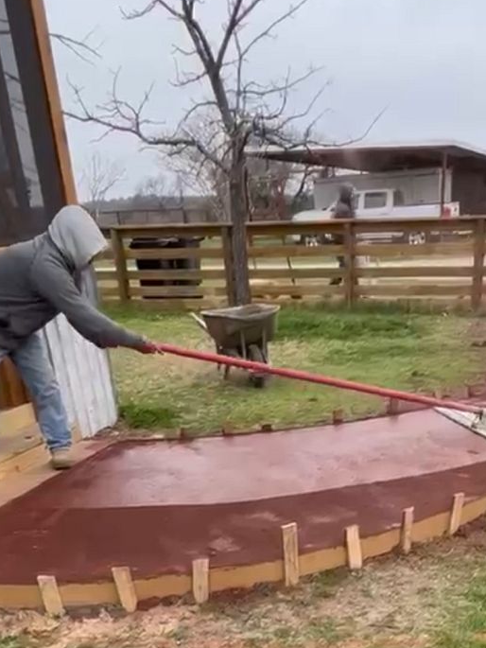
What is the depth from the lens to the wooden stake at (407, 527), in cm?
241.0
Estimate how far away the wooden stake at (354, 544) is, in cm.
230.7
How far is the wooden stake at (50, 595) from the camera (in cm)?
207.8
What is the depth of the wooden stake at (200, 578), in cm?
212.3
